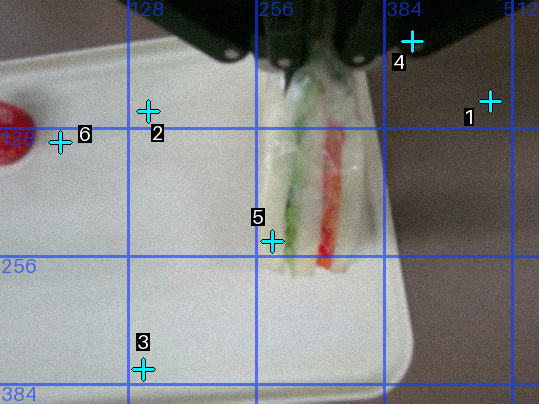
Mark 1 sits 24 cm from the camera.
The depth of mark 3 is 22 cm.
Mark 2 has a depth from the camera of 26 cm.
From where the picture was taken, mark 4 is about 10 cm away.
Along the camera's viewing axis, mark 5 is 15 cm out.
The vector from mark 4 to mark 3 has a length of 24 cm.
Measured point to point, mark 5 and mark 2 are 18 cm apart.
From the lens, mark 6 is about 26 cm away.
